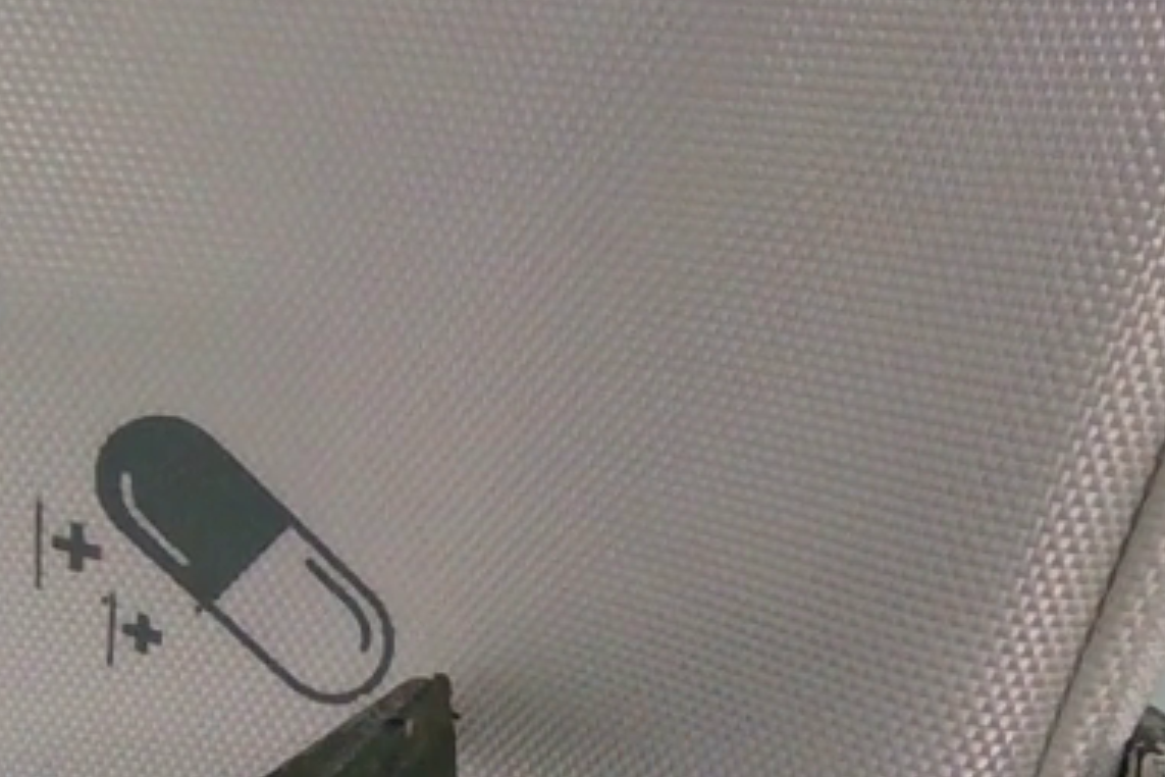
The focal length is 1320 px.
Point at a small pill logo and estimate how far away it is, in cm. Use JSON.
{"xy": [200, 515], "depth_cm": 16.3}
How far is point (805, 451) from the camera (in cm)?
13.8
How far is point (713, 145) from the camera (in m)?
0.140
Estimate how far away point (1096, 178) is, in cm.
12.3
